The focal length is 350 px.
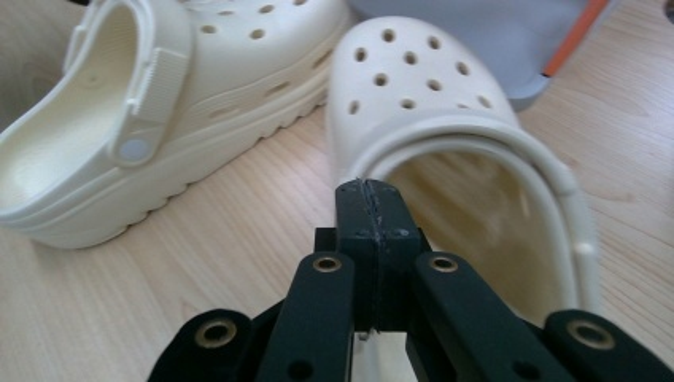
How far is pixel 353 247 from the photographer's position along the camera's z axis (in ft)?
0.260

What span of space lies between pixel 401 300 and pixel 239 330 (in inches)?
1.51

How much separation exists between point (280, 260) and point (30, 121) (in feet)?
0.585

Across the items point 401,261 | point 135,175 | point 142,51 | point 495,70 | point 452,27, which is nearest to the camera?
point 401,261

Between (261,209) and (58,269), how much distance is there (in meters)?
0.140

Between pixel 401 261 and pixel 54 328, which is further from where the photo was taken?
pixel 54 328

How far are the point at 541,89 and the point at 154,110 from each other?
22.8 cm

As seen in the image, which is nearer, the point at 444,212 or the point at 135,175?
the point at 444,212

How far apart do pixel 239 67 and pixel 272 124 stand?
0.163 ft

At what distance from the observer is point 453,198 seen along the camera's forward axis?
0.178 m

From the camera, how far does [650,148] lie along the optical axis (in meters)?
0.203

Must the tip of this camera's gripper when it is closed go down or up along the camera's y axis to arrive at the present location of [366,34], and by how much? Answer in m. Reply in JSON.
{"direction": "up", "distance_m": 0.092}

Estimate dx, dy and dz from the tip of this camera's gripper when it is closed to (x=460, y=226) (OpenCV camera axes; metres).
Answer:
(0.055, 0.012, 0.066)

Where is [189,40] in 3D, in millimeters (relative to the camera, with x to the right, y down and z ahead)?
(-74, -76, 173)

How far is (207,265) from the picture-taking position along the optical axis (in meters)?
0.210

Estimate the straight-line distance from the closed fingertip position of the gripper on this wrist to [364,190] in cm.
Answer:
0.8

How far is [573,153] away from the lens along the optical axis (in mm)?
209

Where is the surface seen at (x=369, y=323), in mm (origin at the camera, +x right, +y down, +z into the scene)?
(8, 31, 81)

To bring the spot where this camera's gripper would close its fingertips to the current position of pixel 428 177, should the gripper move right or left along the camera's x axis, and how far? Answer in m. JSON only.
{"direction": "right", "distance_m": 0.040}

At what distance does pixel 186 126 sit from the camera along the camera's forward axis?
7.95 inches

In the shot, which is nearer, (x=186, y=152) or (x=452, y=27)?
(x=186, y=152)

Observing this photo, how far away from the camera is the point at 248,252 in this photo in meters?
0.210

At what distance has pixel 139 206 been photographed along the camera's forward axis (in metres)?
0.218

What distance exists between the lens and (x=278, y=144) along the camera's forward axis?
24.3 centimetres

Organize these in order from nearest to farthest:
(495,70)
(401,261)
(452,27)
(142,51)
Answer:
(401,261) < (142,51) < (495,70) < (452,27)

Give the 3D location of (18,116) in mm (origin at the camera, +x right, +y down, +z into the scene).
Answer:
(-273, -63, 295)

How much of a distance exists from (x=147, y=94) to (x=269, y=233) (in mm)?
100
